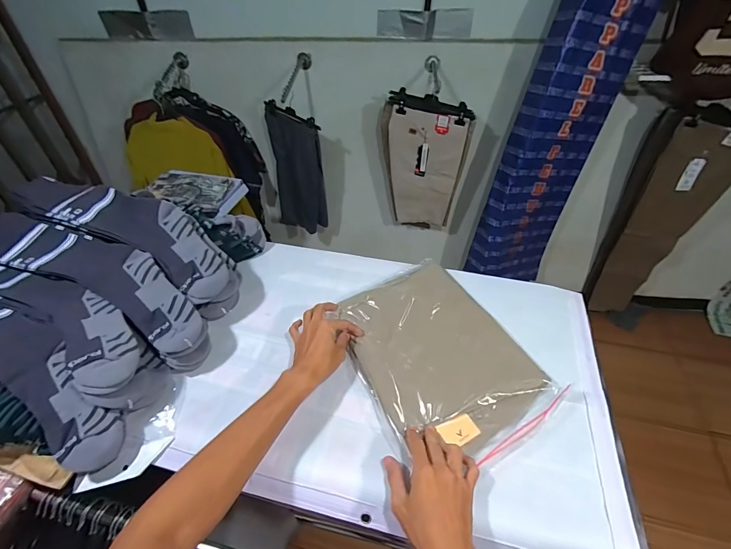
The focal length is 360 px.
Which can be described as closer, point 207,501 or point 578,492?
point 207,501

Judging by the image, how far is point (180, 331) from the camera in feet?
1.872

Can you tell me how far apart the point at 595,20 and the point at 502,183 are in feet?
1.831

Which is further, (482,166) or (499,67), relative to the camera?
(482,166)

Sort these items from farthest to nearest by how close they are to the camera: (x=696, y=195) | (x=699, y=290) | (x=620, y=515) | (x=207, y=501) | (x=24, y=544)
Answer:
(x=699, y=290), (x=696, y=195), (x=24, y=544), (x=620, y=515), (x=207, y=501)

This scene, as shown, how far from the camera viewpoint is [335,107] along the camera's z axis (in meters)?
1.562

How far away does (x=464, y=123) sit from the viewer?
133.6 centimetres

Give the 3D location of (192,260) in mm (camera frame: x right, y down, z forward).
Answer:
(-303, -25, 623)

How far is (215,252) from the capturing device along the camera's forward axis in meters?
0.641

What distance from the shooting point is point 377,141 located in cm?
156.6

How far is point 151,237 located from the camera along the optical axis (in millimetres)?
614

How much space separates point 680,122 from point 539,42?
581mm

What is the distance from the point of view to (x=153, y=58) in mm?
1457

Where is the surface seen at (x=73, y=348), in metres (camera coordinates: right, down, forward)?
(-0.410, 0.104, 0.500)

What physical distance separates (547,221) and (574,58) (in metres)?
0.659

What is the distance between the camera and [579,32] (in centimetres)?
112.6

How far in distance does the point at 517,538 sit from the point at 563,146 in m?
1.384

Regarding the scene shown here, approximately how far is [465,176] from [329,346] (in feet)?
4.435

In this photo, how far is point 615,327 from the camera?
1.899 metres

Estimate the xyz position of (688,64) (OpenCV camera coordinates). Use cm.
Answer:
(108.7, -70.7, 119.7)

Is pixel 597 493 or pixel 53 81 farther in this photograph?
pixel 53 81

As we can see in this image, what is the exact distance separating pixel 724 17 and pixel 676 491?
5.331ft

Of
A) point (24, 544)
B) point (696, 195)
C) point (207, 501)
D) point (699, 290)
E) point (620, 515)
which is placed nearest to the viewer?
point (207, 501)
